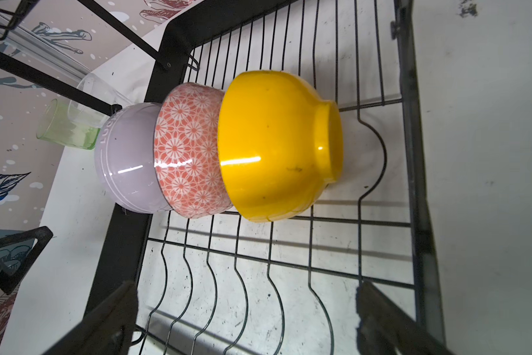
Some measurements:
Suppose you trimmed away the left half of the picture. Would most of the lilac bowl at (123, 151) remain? no
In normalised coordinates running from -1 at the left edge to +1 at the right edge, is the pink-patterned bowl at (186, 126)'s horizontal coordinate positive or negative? negative
